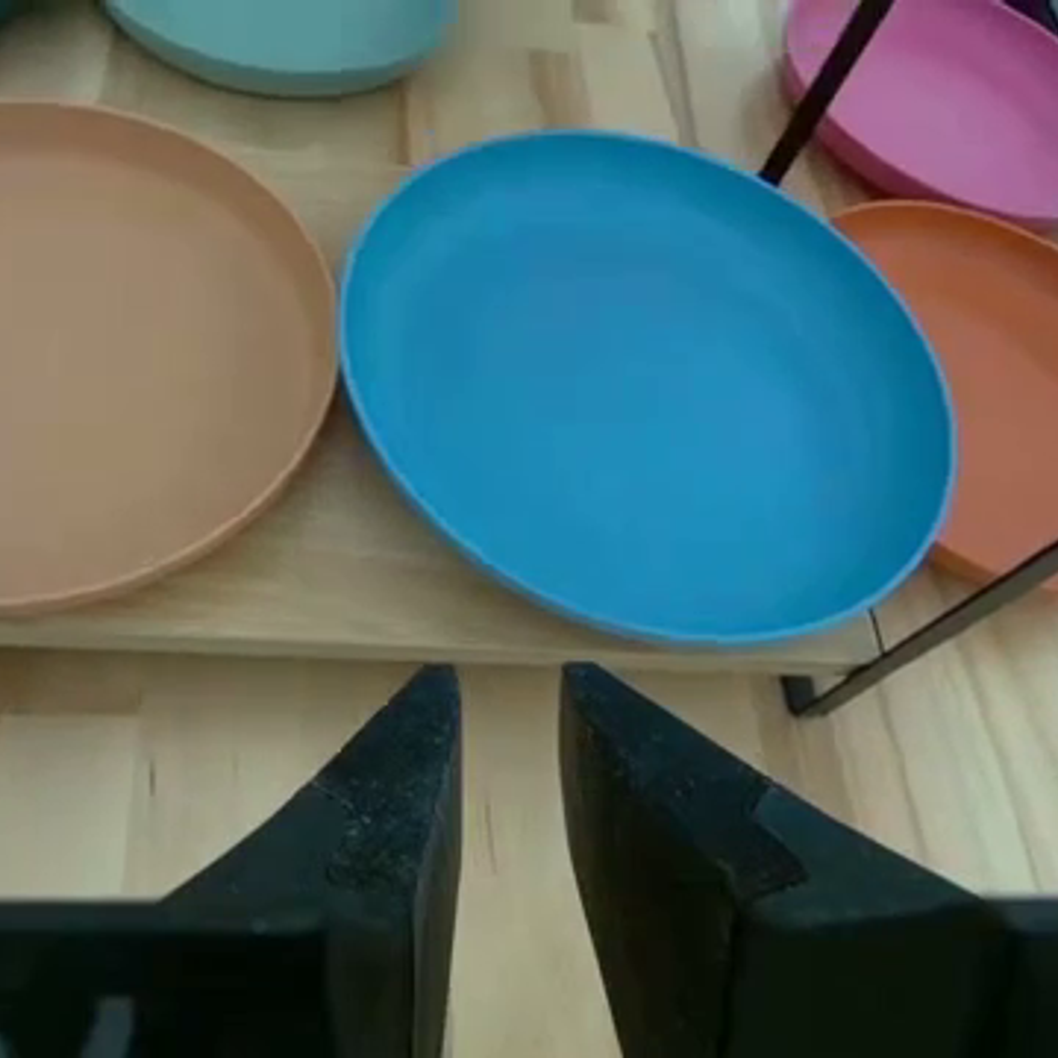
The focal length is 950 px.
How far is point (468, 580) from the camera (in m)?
0.28
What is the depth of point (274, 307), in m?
0.31
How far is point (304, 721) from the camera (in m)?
0.30
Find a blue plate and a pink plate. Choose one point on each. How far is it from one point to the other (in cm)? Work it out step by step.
Blue plate: pixel (648, 383), depth ≈ 31.7 cm
Pink plate: pixel (968, 121), depth ≈ 51.8 cm
Offset across the image ≈ 28.4 cm
Depth offset = 51.8 − 31.7 = 20.1 cm
Total distance = √(offset across the image² + depth offset²) = √(28.4² + 20.1²) = 34.8 cm
